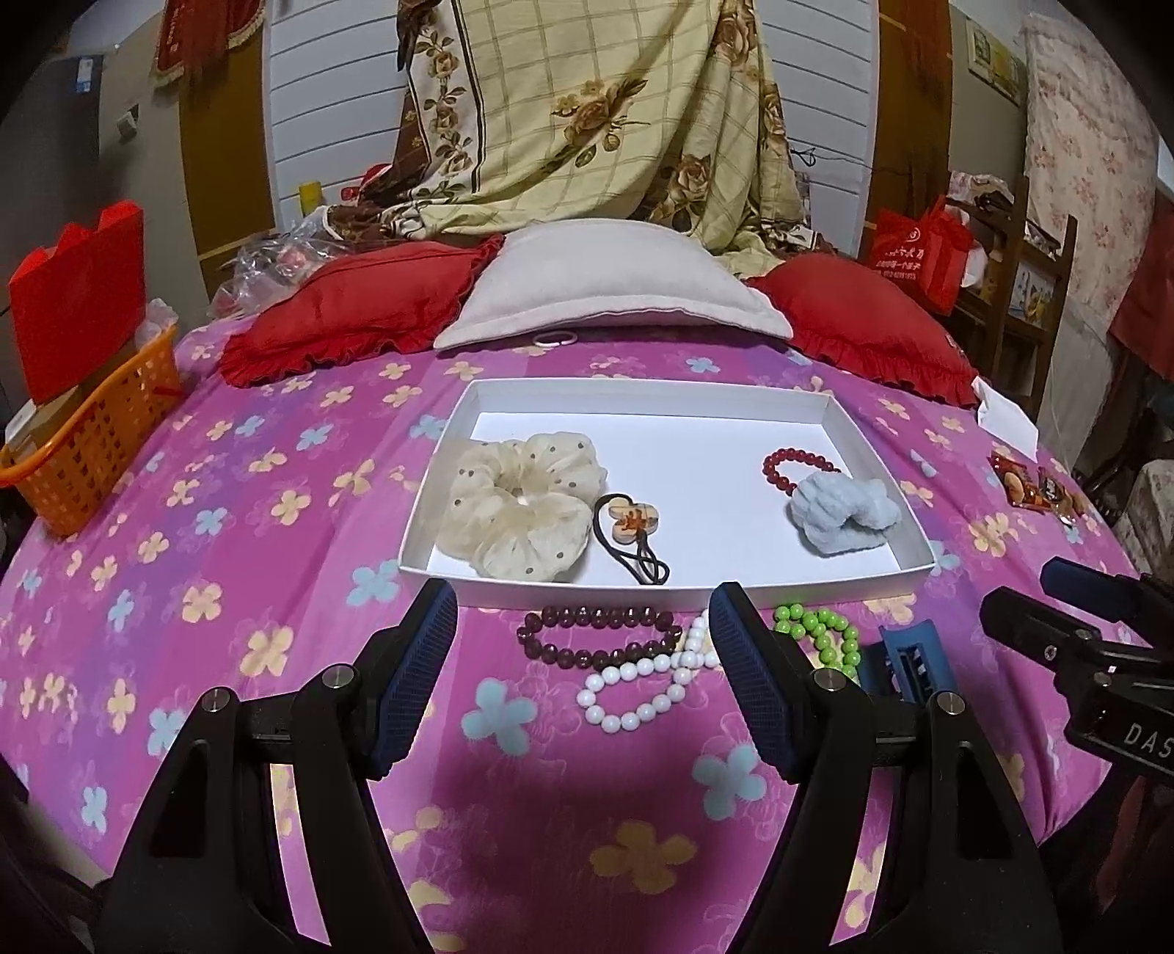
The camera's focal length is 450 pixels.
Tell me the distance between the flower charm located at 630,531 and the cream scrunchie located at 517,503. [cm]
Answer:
7.2 cm
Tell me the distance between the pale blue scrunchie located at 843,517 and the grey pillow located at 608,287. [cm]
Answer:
36.0 cm
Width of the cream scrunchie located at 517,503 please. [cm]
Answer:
9.0 cm
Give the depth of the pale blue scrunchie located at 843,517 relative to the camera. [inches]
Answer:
9.9 in
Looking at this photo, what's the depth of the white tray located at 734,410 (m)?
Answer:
0.392 m
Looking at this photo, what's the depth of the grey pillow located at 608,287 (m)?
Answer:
0.481 m
